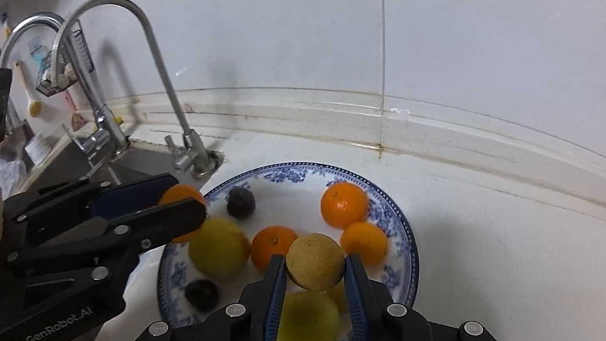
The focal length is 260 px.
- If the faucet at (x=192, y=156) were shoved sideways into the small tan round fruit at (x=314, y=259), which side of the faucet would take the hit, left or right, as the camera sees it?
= right
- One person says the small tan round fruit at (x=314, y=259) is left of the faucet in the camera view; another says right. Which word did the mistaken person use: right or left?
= left
